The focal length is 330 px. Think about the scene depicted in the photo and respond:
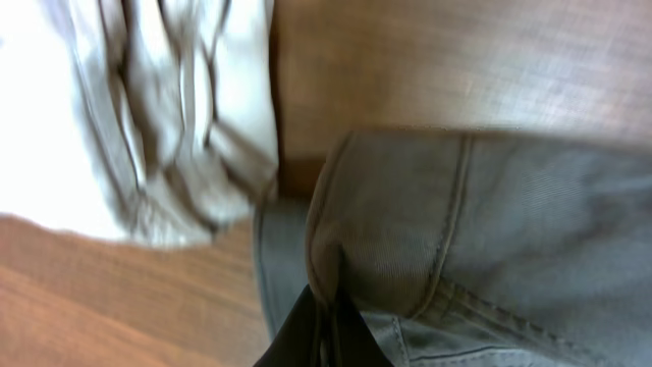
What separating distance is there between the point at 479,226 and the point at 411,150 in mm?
39

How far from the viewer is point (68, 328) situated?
0.196 metres

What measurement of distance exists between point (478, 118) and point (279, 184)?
8.2cm

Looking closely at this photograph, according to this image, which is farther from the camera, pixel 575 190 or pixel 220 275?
pixel 220 275

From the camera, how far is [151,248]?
0.547ft

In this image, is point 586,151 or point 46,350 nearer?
point 586,151

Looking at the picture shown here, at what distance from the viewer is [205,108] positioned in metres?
0.120

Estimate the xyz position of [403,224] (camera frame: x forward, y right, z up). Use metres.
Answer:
(0.126, 0.029, -0.015)

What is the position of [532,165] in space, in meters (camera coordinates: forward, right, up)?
(0.117, 0.073, 0.007)

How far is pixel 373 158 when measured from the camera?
0.127 meters

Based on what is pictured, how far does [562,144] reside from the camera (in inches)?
4.52

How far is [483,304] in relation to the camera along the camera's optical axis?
13.0 centimetres

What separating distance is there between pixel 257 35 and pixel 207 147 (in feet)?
0.148

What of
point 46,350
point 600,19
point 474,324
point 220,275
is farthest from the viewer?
point 46,350

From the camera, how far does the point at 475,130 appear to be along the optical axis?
121 millimetres

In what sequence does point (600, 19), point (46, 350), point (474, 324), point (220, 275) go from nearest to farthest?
point (600, 19) < point (474, 324) < point (220, 275) < point (46, 350)

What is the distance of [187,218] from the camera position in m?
0.121

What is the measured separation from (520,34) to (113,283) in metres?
0.221

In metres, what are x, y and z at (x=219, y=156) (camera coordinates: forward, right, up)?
(0.129, -0.042, 0.011)

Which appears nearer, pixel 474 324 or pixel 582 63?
pixel 582 63

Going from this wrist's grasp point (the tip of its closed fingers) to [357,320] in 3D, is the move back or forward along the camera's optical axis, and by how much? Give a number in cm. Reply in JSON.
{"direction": "back", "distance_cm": 2.4}

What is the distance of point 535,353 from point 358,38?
0.143m

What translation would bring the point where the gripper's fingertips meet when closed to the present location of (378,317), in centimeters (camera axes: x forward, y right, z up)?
(3.6, 2.1, -1.9)

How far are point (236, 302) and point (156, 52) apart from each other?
0.383ft

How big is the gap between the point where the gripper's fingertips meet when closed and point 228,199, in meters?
0.057

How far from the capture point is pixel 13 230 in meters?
0.186

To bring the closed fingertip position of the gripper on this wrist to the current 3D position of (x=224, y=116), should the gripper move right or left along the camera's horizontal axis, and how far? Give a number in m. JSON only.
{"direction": "left", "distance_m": 0.038}
